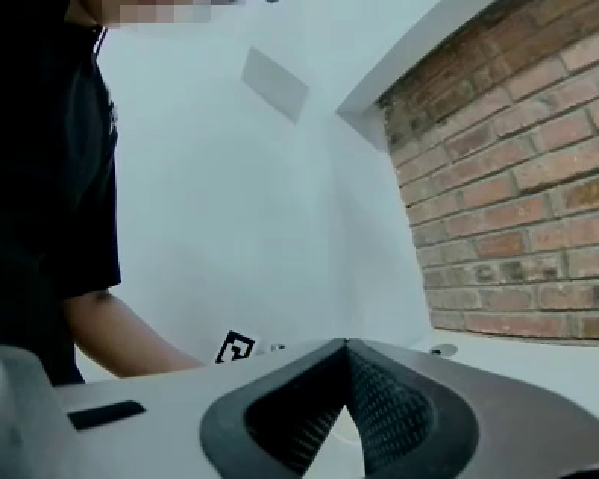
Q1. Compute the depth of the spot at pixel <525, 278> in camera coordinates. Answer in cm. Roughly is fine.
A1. 31 cm

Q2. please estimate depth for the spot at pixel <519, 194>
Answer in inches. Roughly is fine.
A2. 12 in

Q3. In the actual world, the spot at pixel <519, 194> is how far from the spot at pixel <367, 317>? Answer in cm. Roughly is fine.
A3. 44 cm

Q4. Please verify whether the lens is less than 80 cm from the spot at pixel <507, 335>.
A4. yes

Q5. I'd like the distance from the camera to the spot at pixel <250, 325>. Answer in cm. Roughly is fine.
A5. 58 cm

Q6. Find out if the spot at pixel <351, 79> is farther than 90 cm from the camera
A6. no

